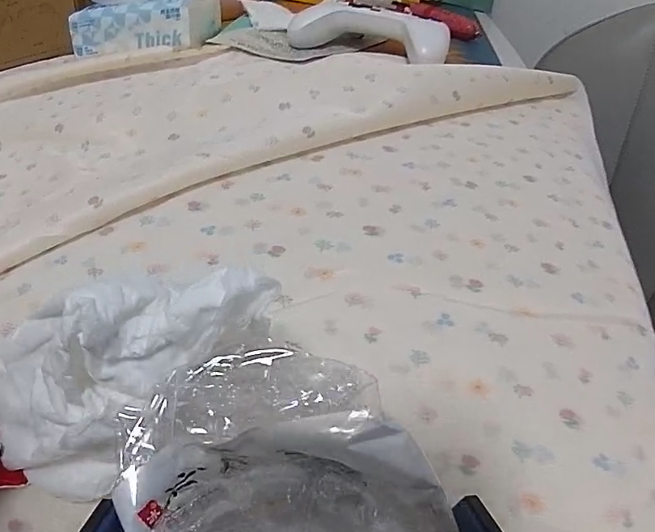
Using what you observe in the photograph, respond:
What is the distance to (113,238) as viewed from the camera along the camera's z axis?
23.2cm

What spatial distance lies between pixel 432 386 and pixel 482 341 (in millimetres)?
33

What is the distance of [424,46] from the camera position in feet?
1.332

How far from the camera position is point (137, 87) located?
385mm

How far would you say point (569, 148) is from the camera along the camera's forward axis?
34.9 cm

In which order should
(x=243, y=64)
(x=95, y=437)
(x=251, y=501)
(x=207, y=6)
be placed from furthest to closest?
(x=207, y=6) → (x=243, y=64) → (x=95, y=437) → (x=251, y=501)

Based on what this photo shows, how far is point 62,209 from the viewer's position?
9.11 inches

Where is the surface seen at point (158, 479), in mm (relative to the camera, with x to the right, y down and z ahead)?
(-35, 44, 93)

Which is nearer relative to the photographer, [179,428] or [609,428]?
[179,428]

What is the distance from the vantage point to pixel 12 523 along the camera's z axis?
12.3cm

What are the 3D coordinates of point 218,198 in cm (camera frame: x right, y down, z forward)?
(-5.6, -3.7, 25.7)

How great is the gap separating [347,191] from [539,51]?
77.3 centimetres

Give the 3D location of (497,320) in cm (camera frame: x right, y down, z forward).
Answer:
(7.2, 2.1, 20.2)

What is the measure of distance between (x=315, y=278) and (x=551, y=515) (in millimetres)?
134

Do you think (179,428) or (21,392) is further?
(21,392)

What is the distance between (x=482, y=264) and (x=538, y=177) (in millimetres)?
113

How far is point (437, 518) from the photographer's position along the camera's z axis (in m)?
0.097

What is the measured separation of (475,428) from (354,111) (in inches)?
8.52

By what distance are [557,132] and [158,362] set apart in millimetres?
363

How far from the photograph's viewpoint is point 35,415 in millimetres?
126

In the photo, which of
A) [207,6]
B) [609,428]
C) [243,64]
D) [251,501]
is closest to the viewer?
[251,501]

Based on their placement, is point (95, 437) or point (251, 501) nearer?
point (251, 501)

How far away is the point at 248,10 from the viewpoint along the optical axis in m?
0.513
